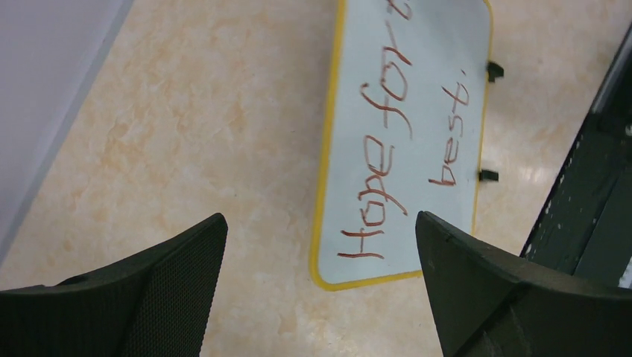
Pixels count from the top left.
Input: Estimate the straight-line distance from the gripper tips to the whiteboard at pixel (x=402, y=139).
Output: Approximately 0.184 m.
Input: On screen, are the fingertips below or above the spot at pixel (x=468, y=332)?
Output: Above.
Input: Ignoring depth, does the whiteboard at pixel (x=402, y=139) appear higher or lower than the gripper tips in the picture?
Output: Higher.
